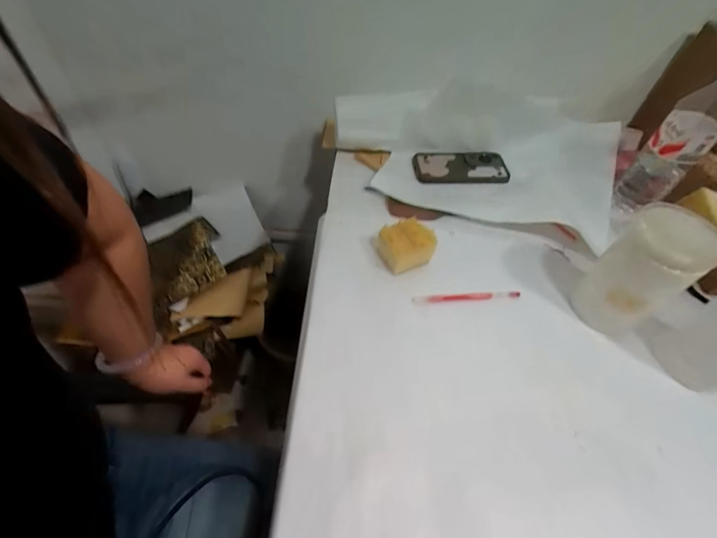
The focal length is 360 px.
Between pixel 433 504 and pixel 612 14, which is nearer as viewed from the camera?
pixel 433 504

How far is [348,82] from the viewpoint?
0.541m

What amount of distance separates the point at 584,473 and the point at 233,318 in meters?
0.678

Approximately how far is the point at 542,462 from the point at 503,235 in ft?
1.030

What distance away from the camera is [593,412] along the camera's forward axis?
0.393m

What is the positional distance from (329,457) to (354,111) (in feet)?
1.927

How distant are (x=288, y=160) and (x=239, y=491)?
0.656 m

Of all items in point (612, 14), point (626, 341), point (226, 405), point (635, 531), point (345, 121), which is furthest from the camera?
point (226, 405)

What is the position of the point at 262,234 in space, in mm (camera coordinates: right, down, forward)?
(-229, -82, 862)

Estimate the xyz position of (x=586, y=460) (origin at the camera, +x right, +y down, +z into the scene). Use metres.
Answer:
(0.232, 0.195, 0.368)

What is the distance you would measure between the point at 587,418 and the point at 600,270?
177 mm

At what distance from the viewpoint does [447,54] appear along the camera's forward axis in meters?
0.484

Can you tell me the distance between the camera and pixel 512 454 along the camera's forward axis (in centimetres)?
37.0

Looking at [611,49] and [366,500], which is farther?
[611,49]

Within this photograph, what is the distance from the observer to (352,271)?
1.743ft

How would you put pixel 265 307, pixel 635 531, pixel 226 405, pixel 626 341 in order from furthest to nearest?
pixel 226 405 → pixel 265 307 → pixel 626 341 → pixel 635 531

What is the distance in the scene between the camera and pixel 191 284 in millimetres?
809

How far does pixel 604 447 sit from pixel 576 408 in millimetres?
41

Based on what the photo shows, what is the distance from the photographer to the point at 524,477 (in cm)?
35.9

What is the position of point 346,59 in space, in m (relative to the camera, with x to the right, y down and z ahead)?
(-0.015, -0.252, 0.437)

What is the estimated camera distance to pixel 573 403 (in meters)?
0.400

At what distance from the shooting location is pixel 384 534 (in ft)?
1.060
